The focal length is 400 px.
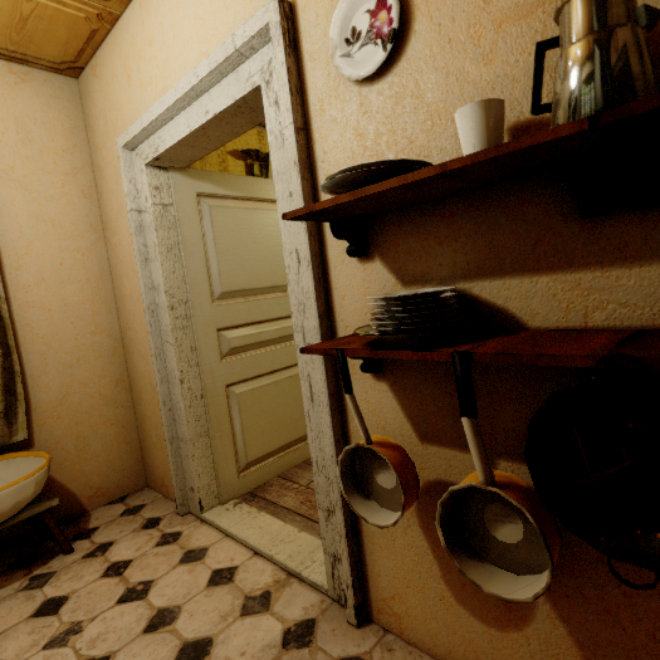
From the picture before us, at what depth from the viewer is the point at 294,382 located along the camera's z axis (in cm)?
304

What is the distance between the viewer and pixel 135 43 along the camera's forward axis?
2.18 meters

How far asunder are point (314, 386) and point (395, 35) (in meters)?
1.19

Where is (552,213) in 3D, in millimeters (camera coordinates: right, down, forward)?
(530, -278, 911)

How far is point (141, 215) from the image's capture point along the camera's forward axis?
2442mm

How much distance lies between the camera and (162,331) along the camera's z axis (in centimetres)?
250

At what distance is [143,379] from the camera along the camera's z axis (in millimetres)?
2859

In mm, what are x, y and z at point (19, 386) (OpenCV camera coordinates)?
(-1839, 332, 2544)

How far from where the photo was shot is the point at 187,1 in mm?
1788

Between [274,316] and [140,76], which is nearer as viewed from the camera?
[140,76]

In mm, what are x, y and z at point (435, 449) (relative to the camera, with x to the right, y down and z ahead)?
(338, 375, 1262)

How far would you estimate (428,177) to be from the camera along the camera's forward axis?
83 centimetres

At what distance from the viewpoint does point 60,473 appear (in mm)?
2774

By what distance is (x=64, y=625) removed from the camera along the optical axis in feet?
6.14

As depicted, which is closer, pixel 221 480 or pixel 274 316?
pixel 221 480

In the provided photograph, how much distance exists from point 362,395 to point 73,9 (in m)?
2.53

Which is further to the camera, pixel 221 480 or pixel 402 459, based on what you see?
pixel 221 480

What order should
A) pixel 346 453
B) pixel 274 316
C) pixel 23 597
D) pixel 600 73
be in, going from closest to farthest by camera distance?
1. pixel 600 73
2. pixel 346 453
3. pixel 23 597
4. pixel 274 316

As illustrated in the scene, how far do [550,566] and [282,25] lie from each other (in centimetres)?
172

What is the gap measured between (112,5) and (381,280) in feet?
7.28

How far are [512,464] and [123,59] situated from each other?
2797mm

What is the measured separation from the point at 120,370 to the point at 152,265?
98 centimetres

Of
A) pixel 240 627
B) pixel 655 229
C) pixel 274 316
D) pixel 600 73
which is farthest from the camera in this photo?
pixel 274 316
